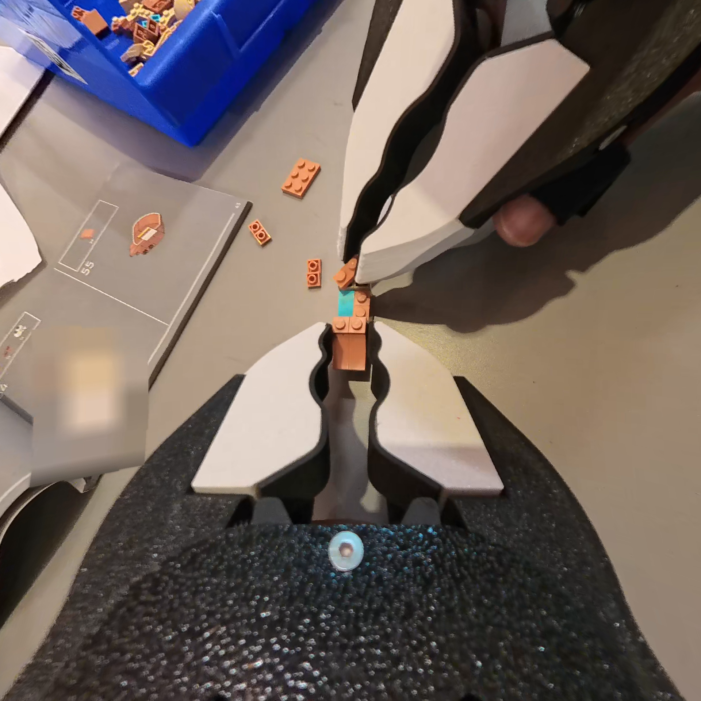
What's the camera's distance to pixel column 528, row 194? -> about 9.3 cm
What's the camera's distance to pixel column 144, row 0? -> about 26.2 cm
What's the camera's distance to the brown brick assembly seen at column 349, row 347? -> about 13.7 cm
